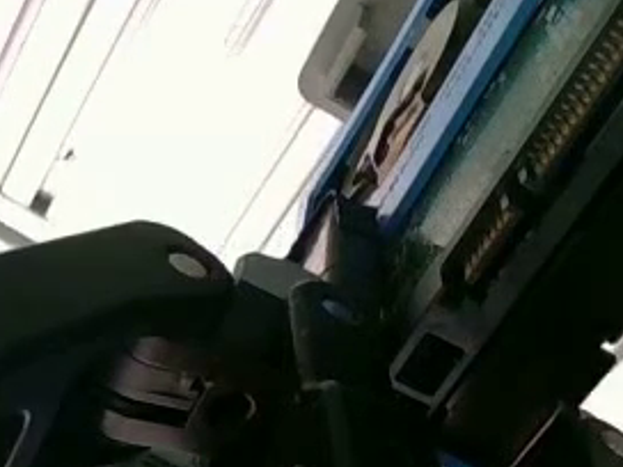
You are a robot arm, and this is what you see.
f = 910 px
Say the depth of the surface at x=411, y=124. (Unit: centimeters) Round it. Digits only.

18

Let me know the depth of the surface at x=88, y=275. (Unit: centimeters) Round it. Digits only.

10

Does the surface at x=10, y=239 appear closer to the camera than the surface at x=466, y=46 in this picture? Reply YES or NO.

NO.

